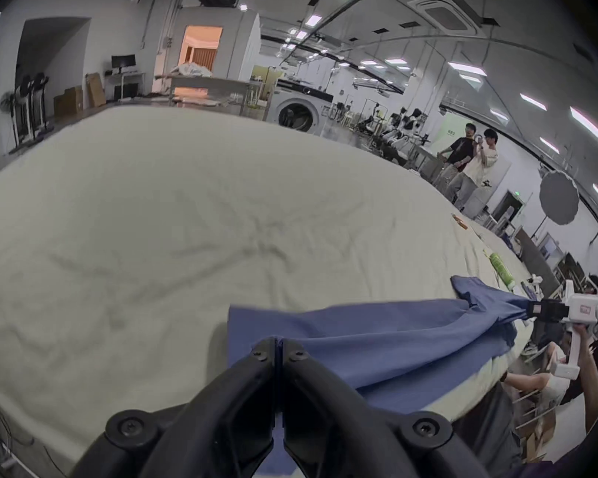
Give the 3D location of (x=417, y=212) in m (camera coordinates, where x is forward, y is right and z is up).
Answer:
(0.654, 0.408, 0.093)

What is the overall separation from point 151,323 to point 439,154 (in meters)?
5.99

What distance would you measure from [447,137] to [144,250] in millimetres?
6464

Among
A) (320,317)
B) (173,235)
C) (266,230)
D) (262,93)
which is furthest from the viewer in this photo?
(262,93)

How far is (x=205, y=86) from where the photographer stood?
148.2 centimetres

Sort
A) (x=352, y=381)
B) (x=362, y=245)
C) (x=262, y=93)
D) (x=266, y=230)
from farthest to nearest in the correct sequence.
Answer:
(x=262, y=93)
(x=362, y=245)
(x=266, y=230)
(x=352, y=381)

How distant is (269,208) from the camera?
1.187 feet

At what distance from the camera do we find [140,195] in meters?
0.27

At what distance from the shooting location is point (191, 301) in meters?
0.19

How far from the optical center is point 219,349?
6.61 inches

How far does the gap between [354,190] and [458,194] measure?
4.56 metres

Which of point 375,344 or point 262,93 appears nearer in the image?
point 375,344

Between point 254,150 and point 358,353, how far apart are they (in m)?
0.57

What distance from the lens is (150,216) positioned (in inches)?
9.91

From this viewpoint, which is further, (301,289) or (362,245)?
(362,245)

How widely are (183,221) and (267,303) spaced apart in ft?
0.54

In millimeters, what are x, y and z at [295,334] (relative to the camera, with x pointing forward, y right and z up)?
(151, -2, -74)

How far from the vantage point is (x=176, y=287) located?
0.639 feet

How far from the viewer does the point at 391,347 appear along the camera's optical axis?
0.15 metres

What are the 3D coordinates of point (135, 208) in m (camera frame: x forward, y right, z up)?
(0.250, -0.245, 0.050)

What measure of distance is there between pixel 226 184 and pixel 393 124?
6.57 meters

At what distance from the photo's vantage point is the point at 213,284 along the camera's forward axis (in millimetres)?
216

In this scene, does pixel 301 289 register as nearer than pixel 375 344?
No
